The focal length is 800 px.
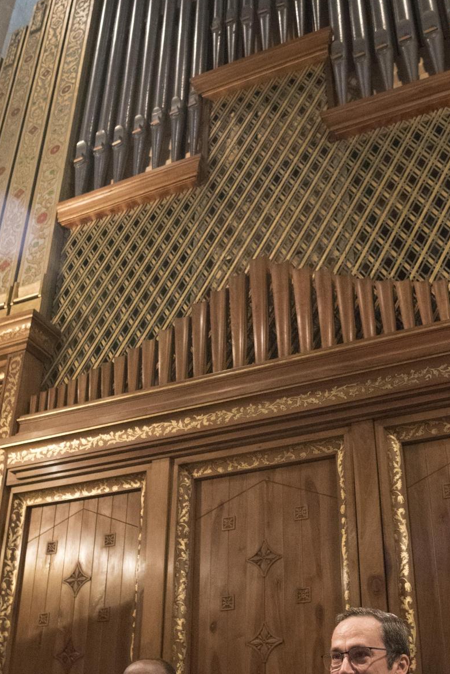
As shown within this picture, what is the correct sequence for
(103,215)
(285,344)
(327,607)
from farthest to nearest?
(103,215) → (285,344) → (327,607)

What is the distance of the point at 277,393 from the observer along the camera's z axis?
14.6 ft

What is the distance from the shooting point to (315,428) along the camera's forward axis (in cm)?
432

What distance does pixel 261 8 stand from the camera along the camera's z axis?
6.66 metres

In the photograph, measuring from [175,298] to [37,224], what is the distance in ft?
5.03

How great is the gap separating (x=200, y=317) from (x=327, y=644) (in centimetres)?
218

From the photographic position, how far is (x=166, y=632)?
4.06 meters

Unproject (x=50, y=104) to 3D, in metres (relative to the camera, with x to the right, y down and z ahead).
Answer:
(-1.50, -1.98, 7.02)

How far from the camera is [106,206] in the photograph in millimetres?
6101

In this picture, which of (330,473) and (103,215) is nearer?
(330,473)

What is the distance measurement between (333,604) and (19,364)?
110 inches

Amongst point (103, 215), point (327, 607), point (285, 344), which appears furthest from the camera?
point (103, 215)

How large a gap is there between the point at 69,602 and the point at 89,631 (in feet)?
0.79

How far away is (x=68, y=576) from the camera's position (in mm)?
4601

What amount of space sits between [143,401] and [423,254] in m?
1.87

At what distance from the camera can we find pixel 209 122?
20.9 feet

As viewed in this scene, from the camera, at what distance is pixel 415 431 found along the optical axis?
13.4 ft

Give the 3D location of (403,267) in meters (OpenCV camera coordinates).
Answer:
(1.04, -0.40, 4.68)

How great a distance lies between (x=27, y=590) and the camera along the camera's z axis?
4.68m

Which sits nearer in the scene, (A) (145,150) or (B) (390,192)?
(B) (390,192)

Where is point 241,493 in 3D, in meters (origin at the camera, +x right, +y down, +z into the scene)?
(0.09, 0.87, 4.37)

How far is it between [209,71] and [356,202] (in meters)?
2.03

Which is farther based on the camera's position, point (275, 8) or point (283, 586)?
point (275, 8)
